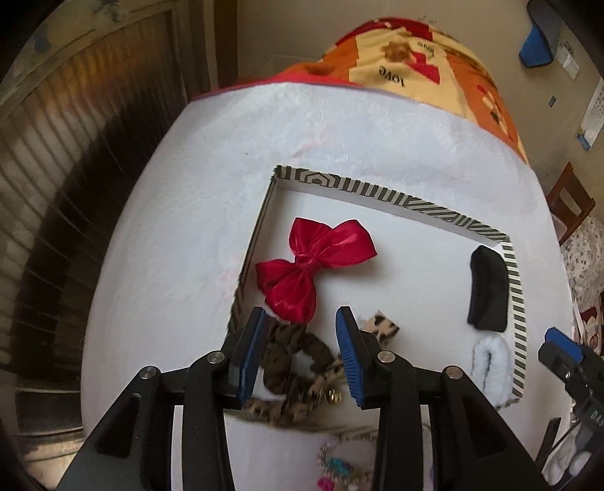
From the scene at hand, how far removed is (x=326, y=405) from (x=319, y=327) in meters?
0.07

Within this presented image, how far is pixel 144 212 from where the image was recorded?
216mm

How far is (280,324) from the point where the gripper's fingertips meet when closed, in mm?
50

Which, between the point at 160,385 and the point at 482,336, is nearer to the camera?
the point at 160,385

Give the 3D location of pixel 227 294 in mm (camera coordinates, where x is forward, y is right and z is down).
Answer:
(196, -66, 37)

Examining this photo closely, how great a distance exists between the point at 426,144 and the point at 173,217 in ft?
1.15

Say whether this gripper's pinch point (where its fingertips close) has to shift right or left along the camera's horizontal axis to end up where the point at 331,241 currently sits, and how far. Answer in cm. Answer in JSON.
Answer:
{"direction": "right", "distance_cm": 2.5}

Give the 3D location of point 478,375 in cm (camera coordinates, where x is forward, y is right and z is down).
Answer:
(16.8, 18.9, 13.0)

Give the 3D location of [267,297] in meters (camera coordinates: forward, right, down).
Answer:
(0.189, -0.029, 0.037)

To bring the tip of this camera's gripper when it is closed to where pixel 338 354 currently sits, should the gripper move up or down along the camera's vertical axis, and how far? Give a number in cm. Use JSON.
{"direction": "down", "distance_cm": 4.6}

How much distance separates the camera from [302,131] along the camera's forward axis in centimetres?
27.4

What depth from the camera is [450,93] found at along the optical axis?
28.9cm

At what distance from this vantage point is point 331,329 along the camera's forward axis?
193mm

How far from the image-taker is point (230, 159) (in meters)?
0.26

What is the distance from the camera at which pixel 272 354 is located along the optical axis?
158 millimetres

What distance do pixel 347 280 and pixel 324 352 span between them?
2.89 inches

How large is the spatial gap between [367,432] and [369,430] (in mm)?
27

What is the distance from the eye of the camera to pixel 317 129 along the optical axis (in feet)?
0.90

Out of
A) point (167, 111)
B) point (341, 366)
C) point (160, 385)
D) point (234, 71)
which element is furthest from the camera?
point (234, 71)

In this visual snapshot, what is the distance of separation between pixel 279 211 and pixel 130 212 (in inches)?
7.01

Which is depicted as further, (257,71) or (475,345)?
(257,71)

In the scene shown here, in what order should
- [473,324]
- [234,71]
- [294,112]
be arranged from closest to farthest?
[473,324] → [294,112] → [234,71]

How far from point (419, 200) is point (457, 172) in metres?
0.14

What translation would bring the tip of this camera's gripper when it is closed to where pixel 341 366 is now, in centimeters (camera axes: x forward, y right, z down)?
(3.1, 3.1, 5.2)

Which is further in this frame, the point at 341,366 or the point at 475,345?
the point at 475,345

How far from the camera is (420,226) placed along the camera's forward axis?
0.25m

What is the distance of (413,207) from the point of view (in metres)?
0.24
